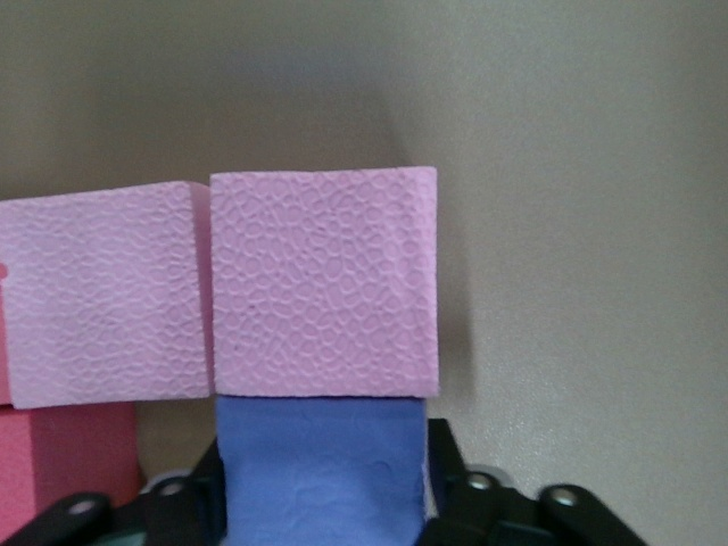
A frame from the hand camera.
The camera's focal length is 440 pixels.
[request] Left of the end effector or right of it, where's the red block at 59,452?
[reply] left
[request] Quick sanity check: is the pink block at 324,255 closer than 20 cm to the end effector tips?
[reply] yes
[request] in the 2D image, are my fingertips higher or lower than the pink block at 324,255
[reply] lower
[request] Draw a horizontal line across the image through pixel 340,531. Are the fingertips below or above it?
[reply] above
